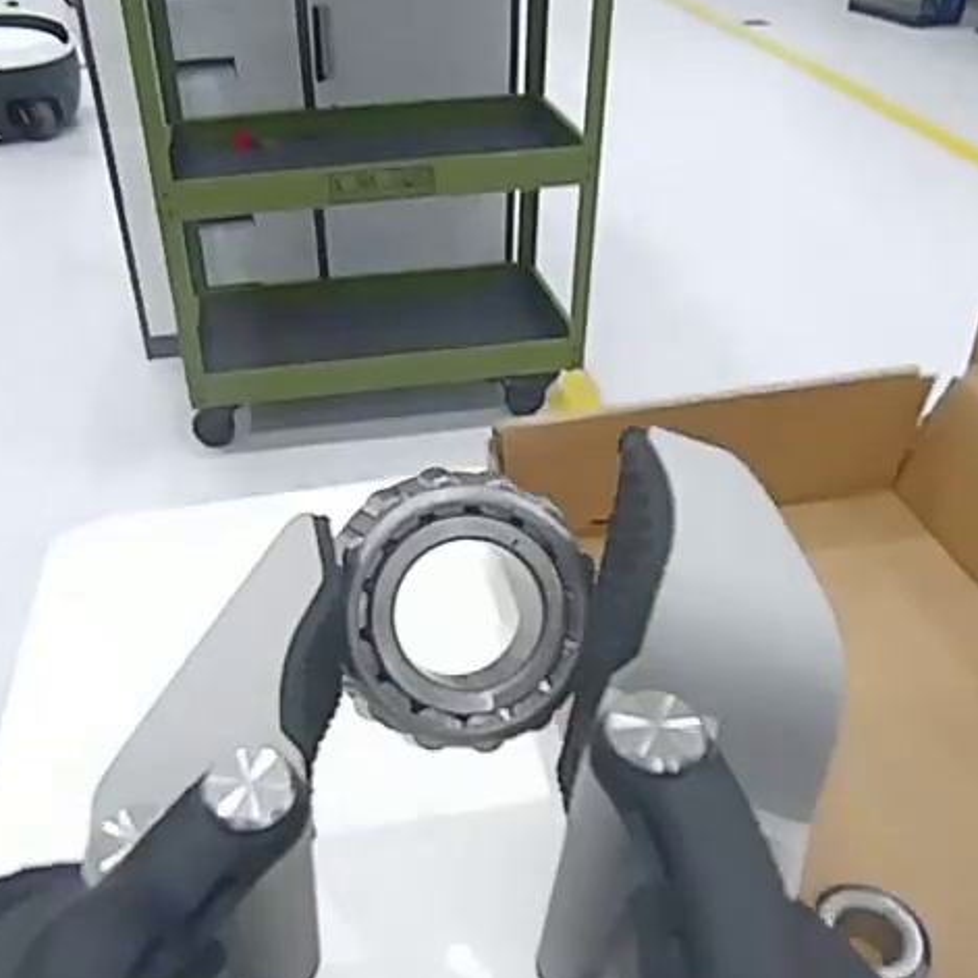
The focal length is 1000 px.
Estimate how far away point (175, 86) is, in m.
1.58
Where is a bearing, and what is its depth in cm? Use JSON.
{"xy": [451, 707], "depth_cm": 12.2}
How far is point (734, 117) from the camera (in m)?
2.73
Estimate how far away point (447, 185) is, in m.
1.42
